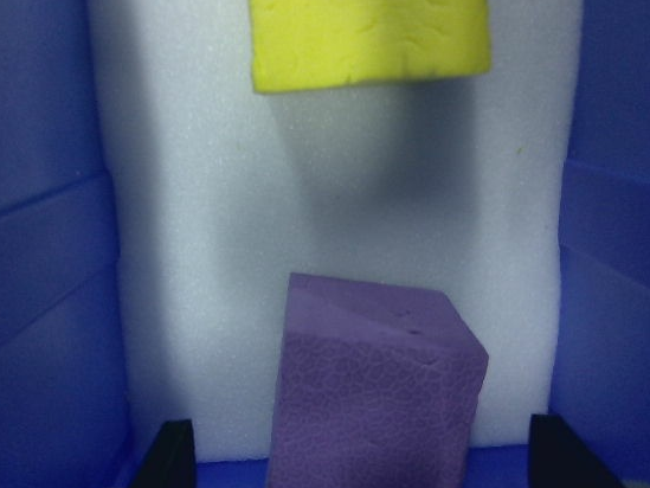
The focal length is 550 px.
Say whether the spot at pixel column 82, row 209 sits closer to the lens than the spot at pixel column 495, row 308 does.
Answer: Yes
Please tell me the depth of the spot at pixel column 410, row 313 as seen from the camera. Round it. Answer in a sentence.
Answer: The distance from the camera to the spot at pixel column 410, row 313 is 18 cm.
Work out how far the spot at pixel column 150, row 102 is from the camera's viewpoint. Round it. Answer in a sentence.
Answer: Seen from the camera, the spot at pixel column 150, row 102 lies at a depth of 19 cm.
